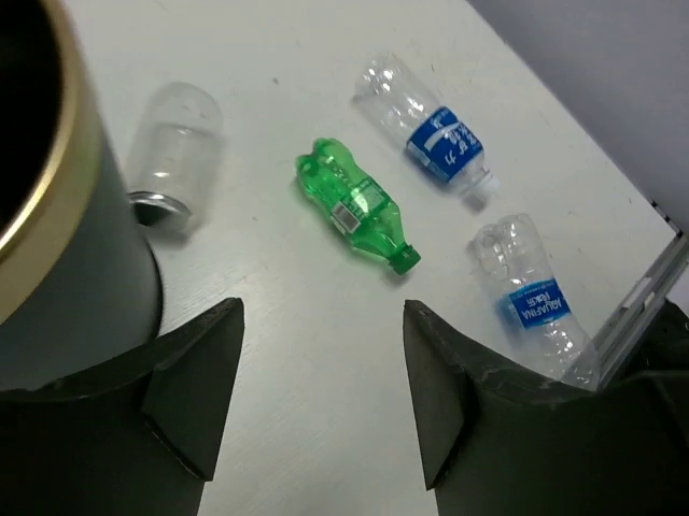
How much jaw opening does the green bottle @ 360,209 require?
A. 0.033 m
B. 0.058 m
B.
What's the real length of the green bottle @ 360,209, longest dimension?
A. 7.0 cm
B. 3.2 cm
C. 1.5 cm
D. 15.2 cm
D.
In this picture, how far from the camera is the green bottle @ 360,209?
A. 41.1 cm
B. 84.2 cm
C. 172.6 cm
A.
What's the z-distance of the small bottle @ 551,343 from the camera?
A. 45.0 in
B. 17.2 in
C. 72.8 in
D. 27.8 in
B.
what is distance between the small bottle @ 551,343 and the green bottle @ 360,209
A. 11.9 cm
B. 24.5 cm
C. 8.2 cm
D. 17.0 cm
B.
